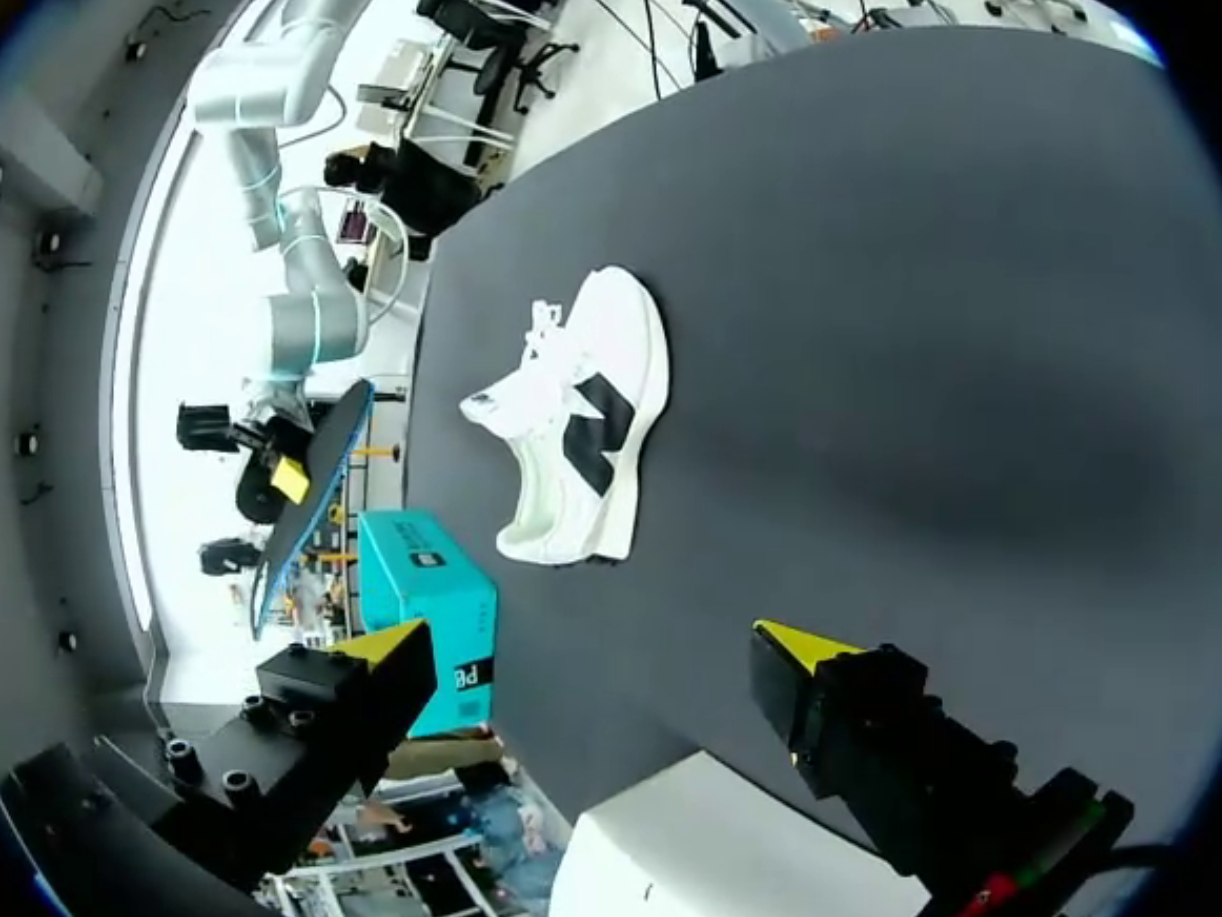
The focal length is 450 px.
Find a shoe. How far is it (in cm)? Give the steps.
Location: (581, 402)
Edge pixels: (525, 560), (596, 272)
Span in the image = √((596 - 525)² + (560 - 272)²) = 297 px
Real span ≈ 27.7 cm
Depth = focal length × real span / span in the image = 450 × 27.7 / 297 = 42.0 cm
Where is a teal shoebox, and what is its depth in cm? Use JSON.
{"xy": [417, 575], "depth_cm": 63.9}
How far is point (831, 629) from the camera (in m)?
0.265
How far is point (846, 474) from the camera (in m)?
0.267
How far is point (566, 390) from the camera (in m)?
0.376
